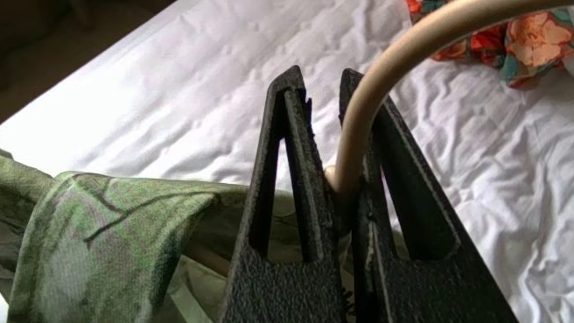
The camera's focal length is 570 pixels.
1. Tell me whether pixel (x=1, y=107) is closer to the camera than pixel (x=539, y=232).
no
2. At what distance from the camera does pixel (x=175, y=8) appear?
About 97.8 centimetres.
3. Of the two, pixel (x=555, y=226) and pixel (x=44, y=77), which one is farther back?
Looks like pixel (x=44, y=77).
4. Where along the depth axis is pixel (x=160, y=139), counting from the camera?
About 84.8 centimetres from the camera.
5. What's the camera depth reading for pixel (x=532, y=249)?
Close to 78.7 centimetres.
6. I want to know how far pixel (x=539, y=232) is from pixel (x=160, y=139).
Looks like 56.0 centimetres.
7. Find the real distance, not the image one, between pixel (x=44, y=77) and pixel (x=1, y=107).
Approximately 16.6 centimetres.
